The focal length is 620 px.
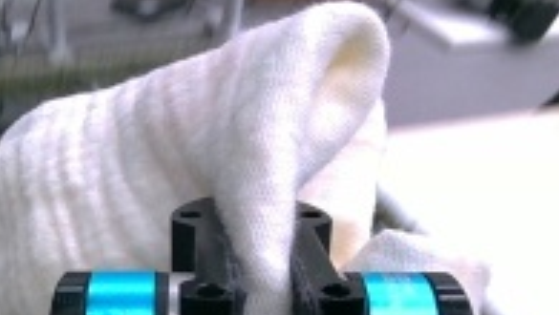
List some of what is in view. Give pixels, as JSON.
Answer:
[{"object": "cloth", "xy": [179, 164]}]

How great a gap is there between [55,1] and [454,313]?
1837 millimetres

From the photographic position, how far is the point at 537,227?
467 mm

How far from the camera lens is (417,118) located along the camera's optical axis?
1.978m

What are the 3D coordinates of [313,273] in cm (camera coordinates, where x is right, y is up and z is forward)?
(0.4, -1.6, 8.6)

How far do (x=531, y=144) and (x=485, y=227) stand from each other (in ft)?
0.477

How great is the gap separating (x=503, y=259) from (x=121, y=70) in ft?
0.912

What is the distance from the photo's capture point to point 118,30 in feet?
7.161

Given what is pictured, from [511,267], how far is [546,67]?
2185 mm

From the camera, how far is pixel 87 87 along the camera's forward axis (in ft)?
1.024

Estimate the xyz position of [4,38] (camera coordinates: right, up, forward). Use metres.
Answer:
(-0.893, 0.390, 1.955)

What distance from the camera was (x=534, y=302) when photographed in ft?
1.318

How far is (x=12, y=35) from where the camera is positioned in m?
1.987

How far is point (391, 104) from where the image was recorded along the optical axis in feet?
6.668

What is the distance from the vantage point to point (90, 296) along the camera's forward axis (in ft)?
0.259
